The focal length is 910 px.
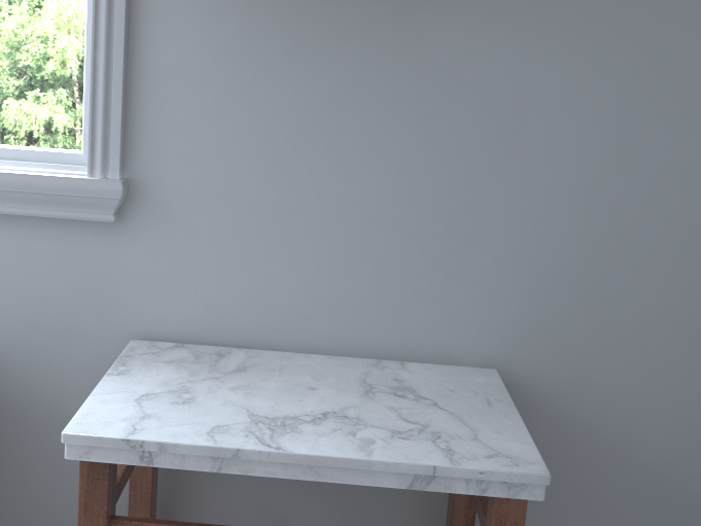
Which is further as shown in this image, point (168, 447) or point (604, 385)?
point (604, 385)

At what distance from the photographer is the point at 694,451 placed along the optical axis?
7.05 feet

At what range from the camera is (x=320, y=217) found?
6.63 feet

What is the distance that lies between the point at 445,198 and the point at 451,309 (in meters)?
0.25

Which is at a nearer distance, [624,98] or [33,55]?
[624,98]

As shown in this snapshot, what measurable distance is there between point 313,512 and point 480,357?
535mm

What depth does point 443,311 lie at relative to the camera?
81.5 inches

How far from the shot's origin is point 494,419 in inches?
70.3

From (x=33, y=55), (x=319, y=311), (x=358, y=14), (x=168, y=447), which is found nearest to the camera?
(x=168, y=447)

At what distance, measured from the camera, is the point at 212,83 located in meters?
1.96

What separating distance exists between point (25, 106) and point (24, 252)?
483 inches

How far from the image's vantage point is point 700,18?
6.38 ft

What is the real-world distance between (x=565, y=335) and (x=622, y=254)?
216mm

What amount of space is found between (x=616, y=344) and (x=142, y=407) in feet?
3.48

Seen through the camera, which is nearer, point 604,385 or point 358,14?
point 358,14

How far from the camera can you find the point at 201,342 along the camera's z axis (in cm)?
208

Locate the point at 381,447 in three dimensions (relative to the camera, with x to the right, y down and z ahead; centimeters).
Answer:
(5, 32, 161)

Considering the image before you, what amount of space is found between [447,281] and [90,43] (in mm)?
954

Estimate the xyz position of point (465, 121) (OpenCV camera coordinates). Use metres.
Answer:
(0.25, -0.31, 1.98)

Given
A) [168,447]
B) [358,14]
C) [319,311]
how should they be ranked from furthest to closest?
[319,311] > [358,14] > [168,447]

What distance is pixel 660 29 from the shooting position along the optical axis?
195 cm

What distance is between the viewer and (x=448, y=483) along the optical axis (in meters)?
1.57

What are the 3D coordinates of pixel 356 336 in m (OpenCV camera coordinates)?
(0.01, 0.16, 2.08)
